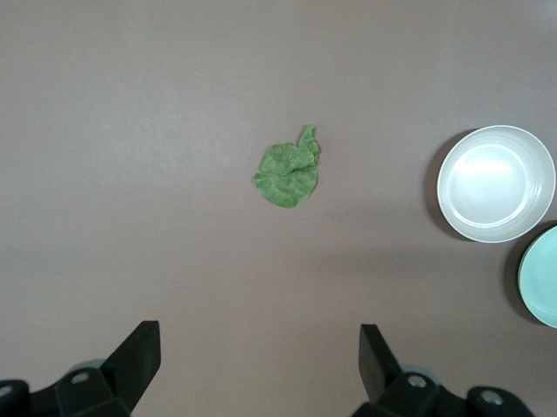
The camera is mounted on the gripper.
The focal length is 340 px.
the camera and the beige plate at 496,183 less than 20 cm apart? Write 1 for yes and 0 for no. 0
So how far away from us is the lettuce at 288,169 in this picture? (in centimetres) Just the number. 58.3
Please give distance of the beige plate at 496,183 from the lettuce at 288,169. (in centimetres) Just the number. 36.0
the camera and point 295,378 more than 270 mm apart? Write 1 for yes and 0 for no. 1
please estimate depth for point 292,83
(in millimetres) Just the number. 573
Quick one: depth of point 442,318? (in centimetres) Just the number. 61.4
